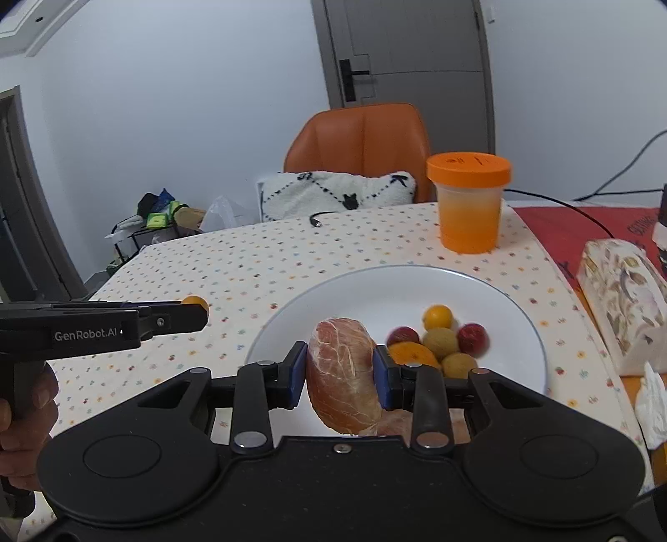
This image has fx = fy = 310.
Prompt: Estimate how far from the lens the orange-lidded jar @ (x=469, y=202) is. (Unit: inches)
Response: 12.5

Prompt: Where along the depth axis is the white plate @ (x=363, y=292), counting from the camera (inches)?
Response: 11.0

Prompt: Checking: how far is point (x=493, y=85) from my camera right now (inches)?
Response: 51.2

Prompt: How far apart are point (x=493, y=85) and the white plate @ (x=363, y=292) in real space, point to point (inches)?
Response: 65.2

Prompt: How far do you reckon the peeled grapefruit segment @ (x=343, y=377) is from the orange-lidded jar @ (x=469, y=202) (inches)?
Response: 10.7

Prompt: What's the depth to the peeled grapefruit segment @ (x=343, y=377) (inches)?
Response: 4.7

Prompt: Determine whether point (x=358, y=459) or point (x=229, y=358) is closer to the camera.
Response: point (x=358, y=459)

Prompt: Camera-wise, point (x=436, y=177) or point (x=104, y=149), which is closer?
Response: point (x=436, y=177)

